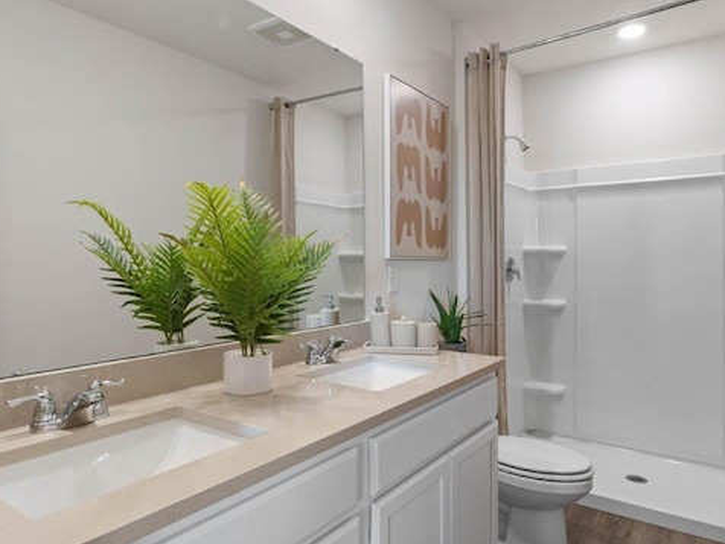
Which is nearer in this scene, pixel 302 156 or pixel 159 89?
pixel 159 89

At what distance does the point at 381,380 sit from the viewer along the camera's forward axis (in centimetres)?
178

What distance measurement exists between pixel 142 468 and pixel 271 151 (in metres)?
1.00

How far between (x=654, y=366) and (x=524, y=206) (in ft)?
3.97

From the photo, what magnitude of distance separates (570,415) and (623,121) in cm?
186

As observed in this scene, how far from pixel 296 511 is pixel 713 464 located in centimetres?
287

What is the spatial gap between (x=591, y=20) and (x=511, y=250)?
128 cm

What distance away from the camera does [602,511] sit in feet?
7.84

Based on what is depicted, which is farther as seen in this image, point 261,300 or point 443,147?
point 443,147

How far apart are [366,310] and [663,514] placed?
1.60m

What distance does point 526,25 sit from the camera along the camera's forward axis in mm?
2694

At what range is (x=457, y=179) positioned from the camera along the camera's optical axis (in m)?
2.67

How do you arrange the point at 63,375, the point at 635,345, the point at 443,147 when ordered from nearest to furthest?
the point at 63,375 < the point at 443,147 < the point at 635,345

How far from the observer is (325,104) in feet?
6.17

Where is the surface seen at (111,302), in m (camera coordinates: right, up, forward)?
(-0.60, -0.07, 1.19)

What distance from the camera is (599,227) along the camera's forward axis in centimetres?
316

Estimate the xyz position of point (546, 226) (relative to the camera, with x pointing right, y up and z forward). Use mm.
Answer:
(1201, 299, 3340)

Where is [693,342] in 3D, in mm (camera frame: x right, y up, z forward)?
(1873, -396, 2898)

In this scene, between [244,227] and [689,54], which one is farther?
[689,54]

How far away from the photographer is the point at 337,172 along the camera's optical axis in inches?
76.2

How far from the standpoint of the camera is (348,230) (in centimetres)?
199

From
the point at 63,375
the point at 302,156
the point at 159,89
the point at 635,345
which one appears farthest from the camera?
the point at 635,345

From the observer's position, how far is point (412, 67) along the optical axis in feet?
7.71
